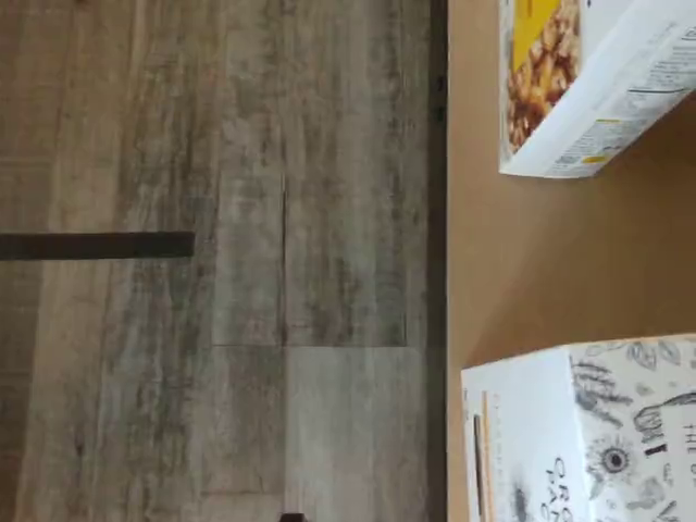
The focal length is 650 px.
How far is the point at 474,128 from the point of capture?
41.4 cm

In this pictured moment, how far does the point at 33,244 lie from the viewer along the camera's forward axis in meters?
0.46

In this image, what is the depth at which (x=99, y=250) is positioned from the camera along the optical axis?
1.516 feet

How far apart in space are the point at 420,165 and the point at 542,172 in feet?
0.37

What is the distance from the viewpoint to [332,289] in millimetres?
464

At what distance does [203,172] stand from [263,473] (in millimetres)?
215

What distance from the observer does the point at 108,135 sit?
47.9 centimetres

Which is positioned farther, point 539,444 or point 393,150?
point 393,150

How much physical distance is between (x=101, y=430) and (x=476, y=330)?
0.26 metres

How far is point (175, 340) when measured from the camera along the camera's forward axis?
0.45 meters

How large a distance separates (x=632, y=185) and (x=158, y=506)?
364mm

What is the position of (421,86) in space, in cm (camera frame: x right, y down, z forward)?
(4.8, -14.1, 49.7)

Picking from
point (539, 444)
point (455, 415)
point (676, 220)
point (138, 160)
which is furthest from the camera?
point (138, 160)

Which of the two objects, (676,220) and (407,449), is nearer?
(676,220)

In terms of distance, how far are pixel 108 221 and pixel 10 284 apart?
78 millimetres

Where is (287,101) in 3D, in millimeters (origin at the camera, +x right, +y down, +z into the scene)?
(-52, -128, 490)

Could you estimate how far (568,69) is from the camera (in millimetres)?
294

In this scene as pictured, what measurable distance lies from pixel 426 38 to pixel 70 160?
279 mm

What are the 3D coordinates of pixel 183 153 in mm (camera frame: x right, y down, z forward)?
(-127, -87, 478)

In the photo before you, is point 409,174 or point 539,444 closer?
point 539,444

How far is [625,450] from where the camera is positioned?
198mm

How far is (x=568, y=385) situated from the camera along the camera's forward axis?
8.15 inches

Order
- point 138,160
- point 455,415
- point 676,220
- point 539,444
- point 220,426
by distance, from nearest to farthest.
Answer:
point 539,444, point 455,415, point 676,220, point 220,426, point 138,160
